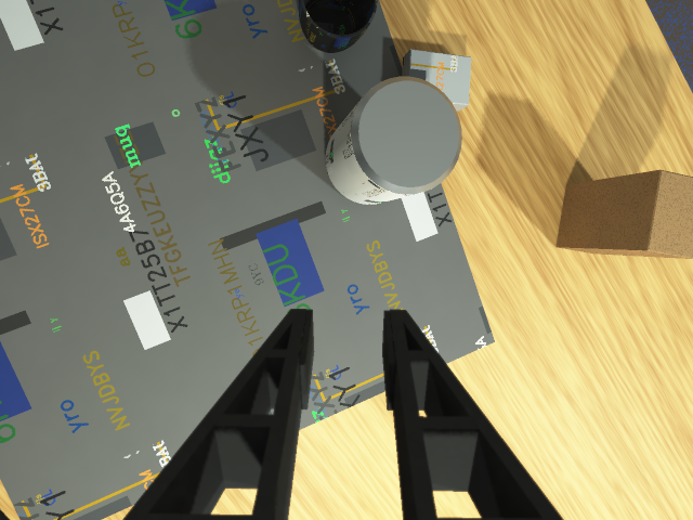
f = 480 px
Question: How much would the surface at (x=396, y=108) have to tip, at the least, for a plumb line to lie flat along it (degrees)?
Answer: 90 deg.

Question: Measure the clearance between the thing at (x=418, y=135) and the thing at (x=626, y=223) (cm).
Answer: 15.4 centimeters.

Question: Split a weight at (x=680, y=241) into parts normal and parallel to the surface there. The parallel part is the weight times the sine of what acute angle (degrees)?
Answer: 0 deg.

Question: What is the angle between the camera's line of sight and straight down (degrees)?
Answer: 12 deg.

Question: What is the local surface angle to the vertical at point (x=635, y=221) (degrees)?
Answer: 0 deg.

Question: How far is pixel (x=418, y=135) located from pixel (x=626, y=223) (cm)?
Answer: 18.9 centimeters.

